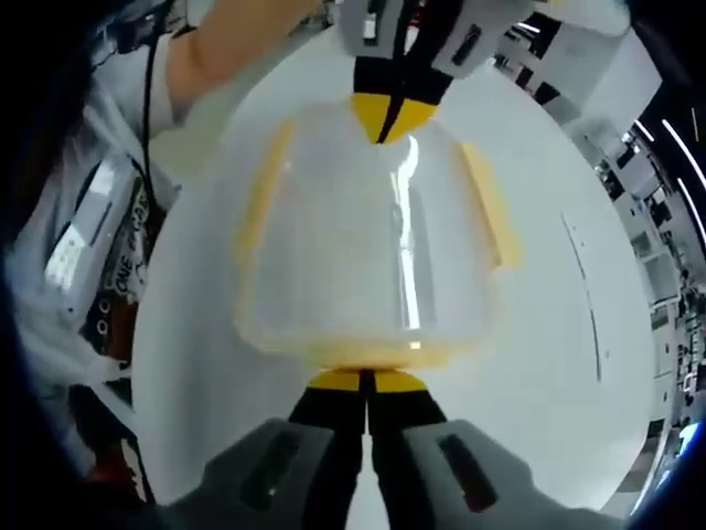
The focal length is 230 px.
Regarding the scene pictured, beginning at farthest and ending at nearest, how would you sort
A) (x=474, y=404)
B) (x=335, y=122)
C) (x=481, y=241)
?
(x=335, y=122) > (x=481, y=241) > (x=474, y=404)

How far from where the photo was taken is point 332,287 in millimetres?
176

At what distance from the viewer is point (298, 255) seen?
0.182 meters

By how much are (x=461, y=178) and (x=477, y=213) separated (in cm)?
5.6

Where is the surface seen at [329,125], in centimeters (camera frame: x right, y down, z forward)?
(-4.8, -18.4, 26.4)

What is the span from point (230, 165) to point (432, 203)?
230mm

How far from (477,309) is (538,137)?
2.043 ft

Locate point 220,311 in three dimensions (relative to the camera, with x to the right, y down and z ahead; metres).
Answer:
(-0.112, 0.036, 0.151)

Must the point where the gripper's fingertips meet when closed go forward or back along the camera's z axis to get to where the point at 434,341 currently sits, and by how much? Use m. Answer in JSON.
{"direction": "forward", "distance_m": 0.044}

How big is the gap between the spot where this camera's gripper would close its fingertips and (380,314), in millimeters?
50

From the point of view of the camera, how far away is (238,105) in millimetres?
269

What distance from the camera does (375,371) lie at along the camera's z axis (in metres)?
0.097

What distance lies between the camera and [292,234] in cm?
18.9

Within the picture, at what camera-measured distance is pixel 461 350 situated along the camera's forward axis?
0.563 ft

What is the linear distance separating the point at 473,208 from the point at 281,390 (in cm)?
26.1

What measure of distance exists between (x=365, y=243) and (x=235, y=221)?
121 millimetres

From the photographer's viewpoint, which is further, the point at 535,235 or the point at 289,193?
the point at 535,235

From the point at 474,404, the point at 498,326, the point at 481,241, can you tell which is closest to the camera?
the point at 474,404

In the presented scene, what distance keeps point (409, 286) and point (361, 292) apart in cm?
4.1

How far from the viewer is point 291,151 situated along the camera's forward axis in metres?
0.232

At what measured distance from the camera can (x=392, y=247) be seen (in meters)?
0.200

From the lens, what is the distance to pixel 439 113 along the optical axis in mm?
340

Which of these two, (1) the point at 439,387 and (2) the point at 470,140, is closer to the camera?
(1) the point at 439,387

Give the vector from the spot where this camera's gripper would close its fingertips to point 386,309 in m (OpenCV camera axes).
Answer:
(0.005, -0.021, 0.049)

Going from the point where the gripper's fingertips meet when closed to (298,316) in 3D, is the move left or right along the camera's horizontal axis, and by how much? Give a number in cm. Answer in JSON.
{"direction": "left", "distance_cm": 6.0}

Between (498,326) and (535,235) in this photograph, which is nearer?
(498,326)

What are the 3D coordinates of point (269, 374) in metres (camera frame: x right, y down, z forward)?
(-0.068, 0.077, 0.141)
